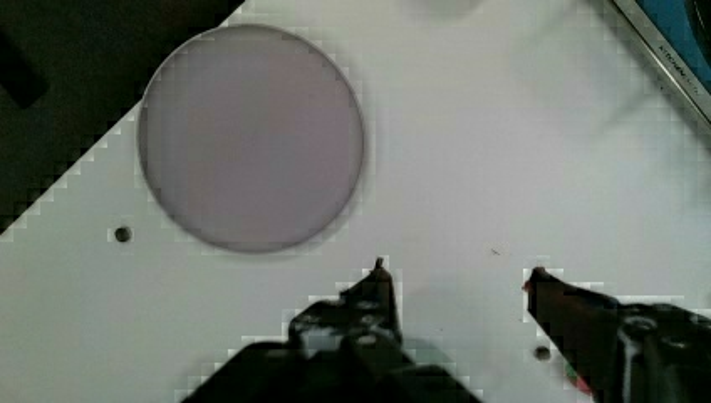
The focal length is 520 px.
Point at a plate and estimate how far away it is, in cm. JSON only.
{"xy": [252, 140], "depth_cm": 54.1}
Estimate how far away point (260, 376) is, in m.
0.096
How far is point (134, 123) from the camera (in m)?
0.552
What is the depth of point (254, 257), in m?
0.560
